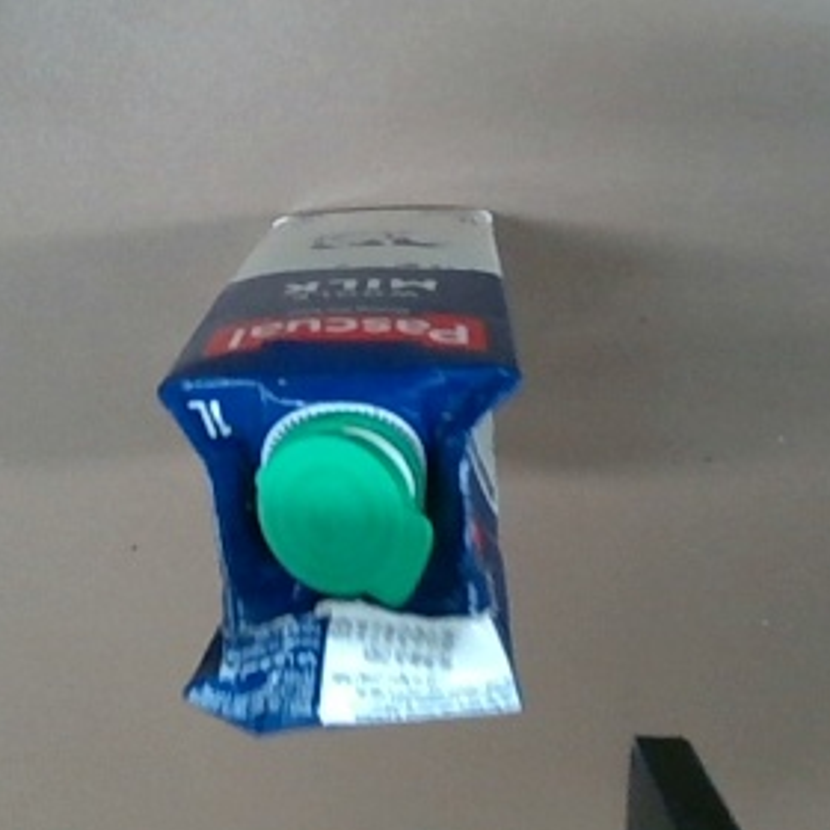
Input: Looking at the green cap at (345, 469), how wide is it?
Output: That'd be about 30 mm.
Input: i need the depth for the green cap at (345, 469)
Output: Maybe 205 mm.
